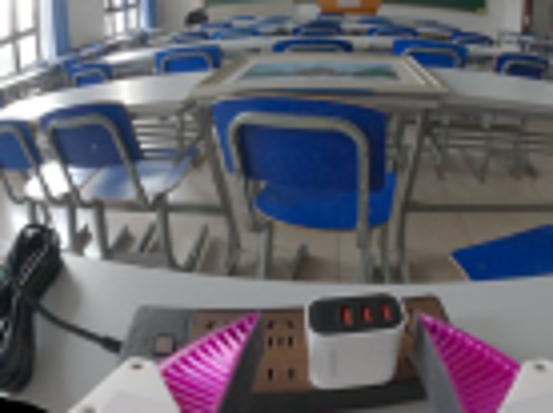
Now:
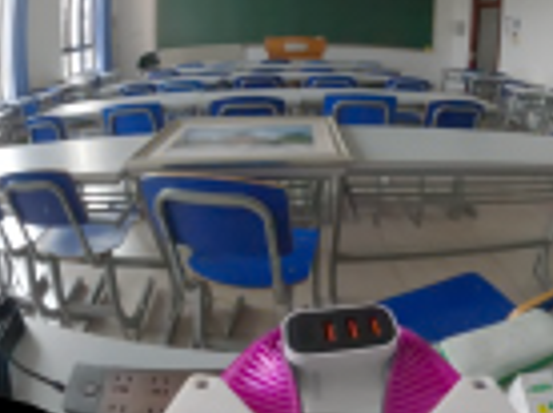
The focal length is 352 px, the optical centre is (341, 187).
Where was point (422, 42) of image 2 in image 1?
[475, 4]
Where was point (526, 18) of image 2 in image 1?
out of view
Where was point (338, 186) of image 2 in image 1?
[420, 125]
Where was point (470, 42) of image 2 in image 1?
[524, 7]
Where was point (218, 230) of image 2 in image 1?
[300, 161]
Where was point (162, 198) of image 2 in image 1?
[238, 123]
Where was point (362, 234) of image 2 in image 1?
[427, 186]
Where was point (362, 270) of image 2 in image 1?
[427, 224]
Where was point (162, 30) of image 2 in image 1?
out of view
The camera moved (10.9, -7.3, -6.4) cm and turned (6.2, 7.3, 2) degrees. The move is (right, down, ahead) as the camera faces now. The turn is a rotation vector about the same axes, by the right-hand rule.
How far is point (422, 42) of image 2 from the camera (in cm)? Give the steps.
Same point in image 1: (475, 4)
Lens distortion: too large to triangulate
Estimated depth ≈ 664.6 cm
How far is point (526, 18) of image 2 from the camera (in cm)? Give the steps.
Same point in image 1: out of view, so can't triangulate
Estimated depth ≈ 441.1 cm
